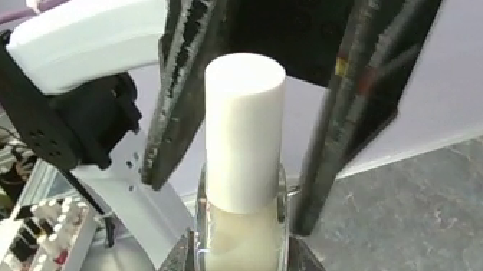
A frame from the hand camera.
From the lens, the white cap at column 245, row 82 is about 11cm away.
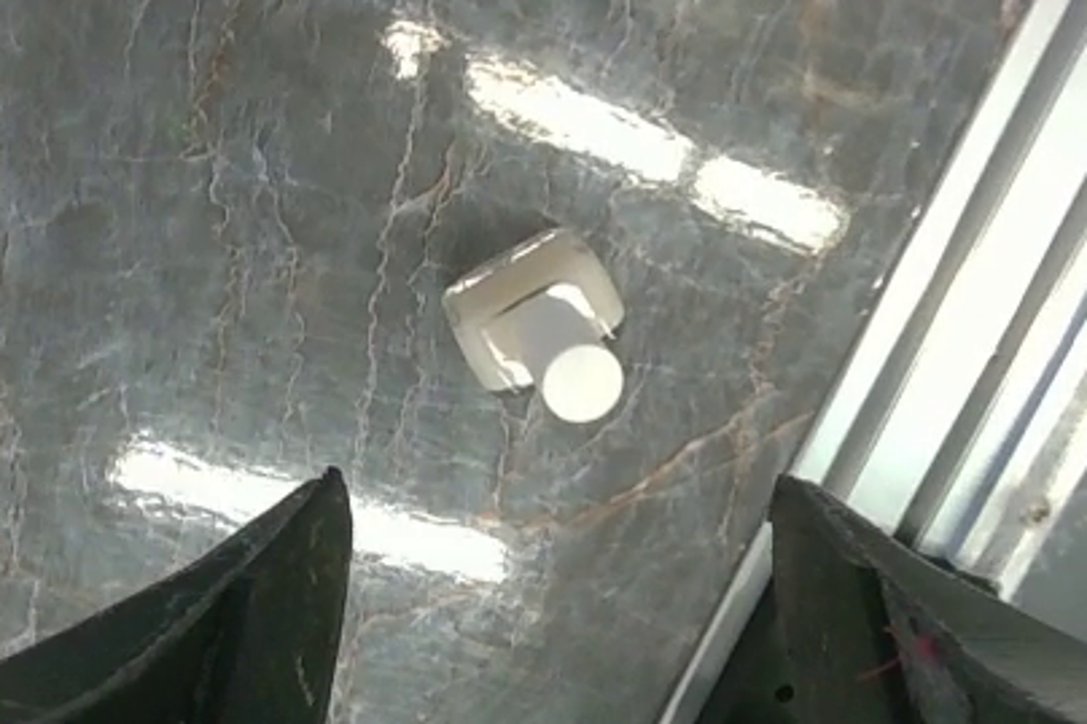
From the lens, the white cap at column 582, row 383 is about 20cm away.
